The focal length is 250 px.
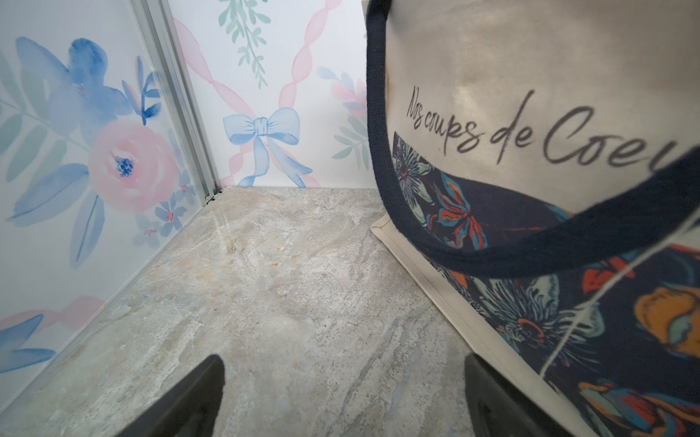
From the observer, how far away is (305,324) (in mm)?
239

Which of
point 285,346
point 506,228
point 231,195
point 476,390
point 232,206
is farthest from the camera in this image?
point 231,195

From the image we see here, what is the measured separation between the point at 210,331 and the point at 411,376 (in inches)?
7.32

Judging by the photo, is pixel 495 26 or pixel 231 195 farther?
pixel 231 195

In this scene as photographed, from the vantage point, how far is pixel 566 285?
0.12 metres

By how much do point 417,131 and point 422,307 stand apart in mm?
161

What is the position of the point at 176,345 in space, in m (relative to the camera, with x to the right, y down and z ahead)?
(-0.158, 0.109, 0.220)

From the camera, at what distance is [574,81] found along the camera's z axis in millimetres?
98

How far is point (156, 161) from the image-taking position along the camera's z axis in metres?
0.39

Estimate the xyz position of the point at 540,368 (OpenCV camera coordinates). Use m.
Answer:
(0.126, 0.093, 0.165)

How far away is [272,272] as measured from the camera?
29.5cm

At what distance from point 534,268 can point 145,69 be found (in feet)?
1.72

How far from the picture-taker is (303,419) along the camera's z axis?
0.578 ft

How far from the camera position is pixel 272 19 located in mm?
376

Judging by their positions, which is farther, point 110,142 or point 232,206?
point 232,206

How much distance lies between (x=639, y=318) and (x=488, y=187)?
0.256ft

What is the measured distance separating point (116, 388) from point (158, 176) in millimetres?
306

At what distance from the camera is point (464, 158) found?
0.486 feet

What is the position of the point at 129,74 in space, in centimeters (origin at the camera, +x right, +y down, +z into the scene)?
(-31.1, -19.0, 34.8)

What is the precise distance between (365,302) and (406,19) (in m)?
0.22

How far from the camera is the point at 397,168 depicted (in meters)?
0.23

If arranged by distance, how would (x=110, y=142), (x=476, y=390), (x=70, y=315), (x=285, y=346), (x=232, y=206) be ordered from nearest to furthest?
1. (x=476, y=390)
2. (x=285, y=346)
3. (x=70, y=315)
4. (x=110, y=142)
5. (x=232, y=206)

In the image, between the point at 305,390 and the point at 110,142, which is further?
the point at 110,142
